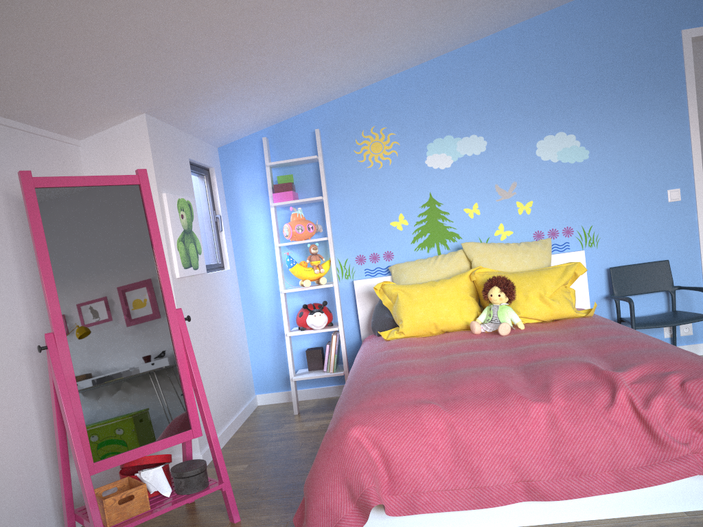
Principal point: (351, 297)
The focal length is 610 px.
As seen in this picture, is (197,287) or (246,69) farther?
(197,287)

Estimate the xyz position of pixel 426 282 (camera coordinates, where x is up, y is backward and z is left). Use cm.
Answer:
(9, -366, -45)

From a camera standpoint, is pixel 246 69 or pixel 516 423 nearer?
pixel 516 423

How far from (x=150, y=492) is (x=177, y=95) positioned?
1844mm

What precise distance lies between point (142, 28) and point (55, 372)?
1.27 m

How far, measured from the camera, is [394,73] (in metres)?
4.06

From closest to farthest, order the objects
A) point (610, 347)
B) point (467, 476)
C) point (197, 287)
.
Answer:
point (467, 476), point (610, 347), point (197, 287)

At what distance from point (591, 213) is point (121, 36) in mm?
3101

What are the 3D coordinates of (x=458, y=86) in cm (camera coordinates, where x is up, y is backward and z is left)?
(141, -406, -71)

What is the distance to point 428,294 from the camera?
3564 millimetres

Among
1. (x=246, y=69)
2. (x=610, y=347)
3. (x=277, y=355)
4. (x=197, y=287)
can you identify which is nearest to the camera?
(x=610, y=347)

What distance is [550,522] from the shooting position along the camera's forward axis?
2123mm

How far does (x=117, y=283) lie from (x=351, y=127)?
226 centimetres

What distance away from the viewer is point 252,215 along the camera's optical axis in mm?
4255

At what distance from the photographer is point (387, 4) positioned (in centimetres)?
283

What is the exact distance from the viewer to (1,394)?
7.45 ft

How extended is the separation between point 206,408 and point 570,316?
6.88 ft

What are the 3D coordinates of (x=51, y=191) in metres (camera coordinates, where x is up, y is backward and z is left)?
(0.39, -2.27, 1.12)

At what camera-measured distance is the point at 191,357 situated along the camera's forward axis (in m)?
2.54

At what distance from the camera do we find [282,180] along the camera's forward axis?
158 inches

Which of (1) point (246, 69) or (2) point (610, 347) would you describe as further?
(1) point (246, 69)

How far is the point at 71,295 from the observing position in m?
2.27

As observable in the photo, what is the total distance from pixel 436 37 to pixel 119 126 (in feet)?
6.22
